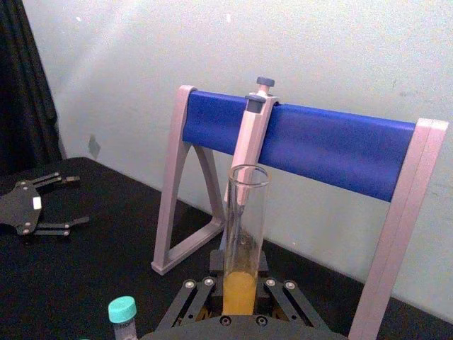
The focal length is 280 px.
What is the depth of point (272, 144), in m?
0.299
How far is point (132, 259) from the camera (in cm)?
45.8
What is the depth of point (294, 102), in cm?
39.9
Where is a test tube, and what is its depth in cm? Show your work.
Position in the image: (122, 308)
Opposite edges: (109, 318), (134, 317)
Size in the image = √((134 - 109)² + (318 - 317)²) = 25 px
Physical size ≈ 1.9 cm
Distance from the camera = focal length × physical size / size in the image = 280 × 1.9 / 25 = 21.3 cm
